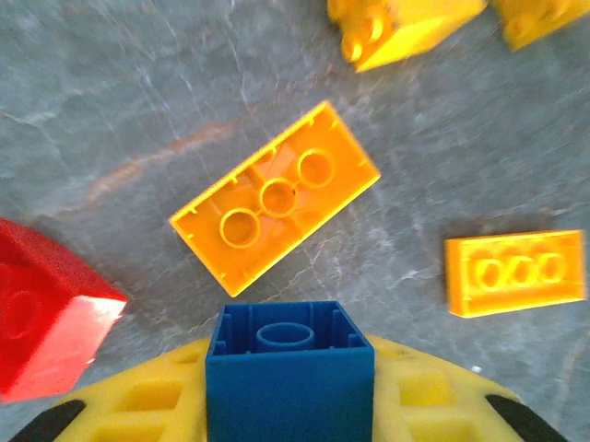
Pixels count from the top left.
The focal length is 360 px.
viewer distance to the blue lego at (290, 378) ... 6.8 centimeters
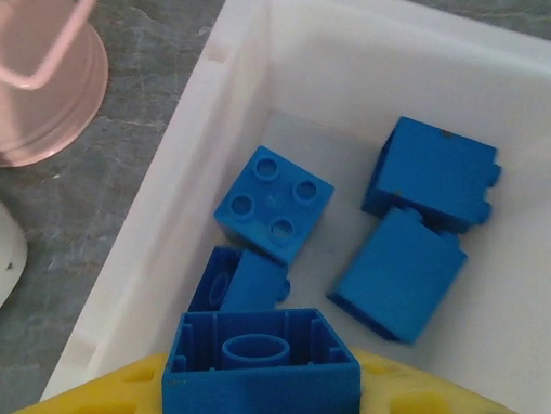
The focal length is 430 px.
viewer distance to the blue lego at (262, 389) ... 6.7 centimeters
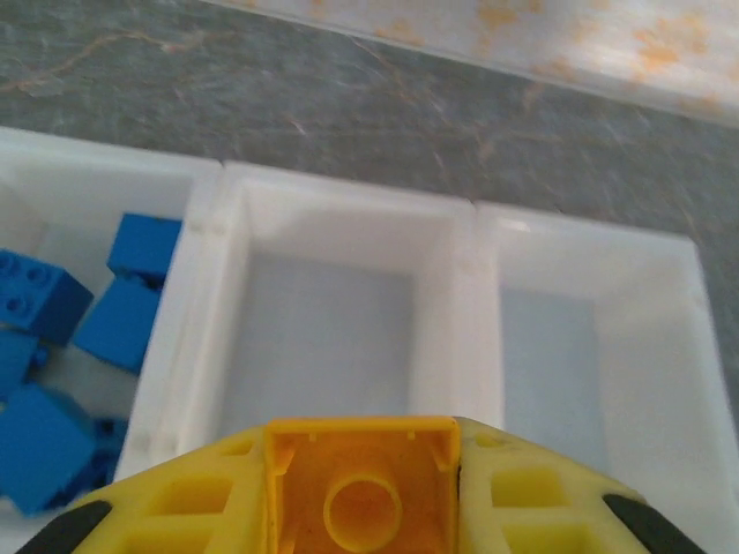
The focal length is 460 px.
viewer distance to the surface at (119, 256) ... 23.0 centimeters
